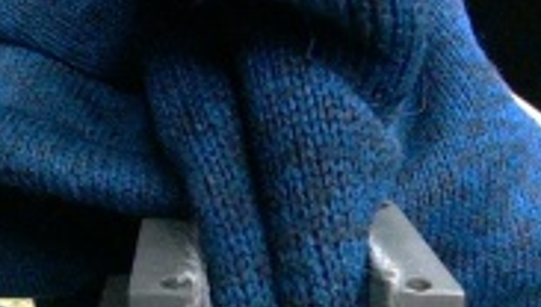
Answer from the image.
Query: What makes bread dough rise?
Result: Gas produced by yeast
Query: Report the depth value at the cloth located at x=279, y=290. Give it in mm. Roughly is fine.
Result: Approx. 85 mm.
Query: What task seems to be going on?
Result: Gripping or picking up knitted fabric
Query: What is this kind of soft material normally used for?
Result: It is normally used for making warm clothing.
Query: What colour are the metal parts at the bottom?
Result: The metal parts are grey.
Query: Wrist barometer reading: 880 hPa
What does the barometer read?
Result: The barometer reads 880 hPa.
